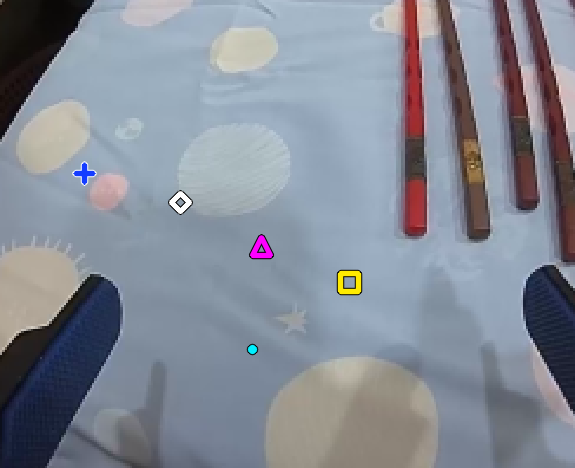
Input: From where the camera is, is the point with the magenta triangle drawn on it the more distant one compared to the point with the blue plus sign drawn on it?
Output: No
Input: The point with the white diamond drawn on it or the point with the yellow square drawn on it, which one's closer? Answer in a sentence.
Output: The point with the yellow square drawn on it is nearer the lens.
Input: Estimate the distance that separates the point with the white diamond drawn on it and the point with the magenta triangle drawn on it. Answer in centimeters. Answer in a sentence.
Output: They're about 4.1 cm apart.
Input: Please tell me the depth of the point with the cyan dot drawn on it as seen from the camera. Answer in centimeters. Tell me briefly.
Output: Close to 16.3 cm.
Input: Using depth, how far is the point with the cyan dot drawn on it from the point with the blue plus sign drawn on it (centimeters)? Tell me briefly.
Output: Best guess: 11.7 cm.
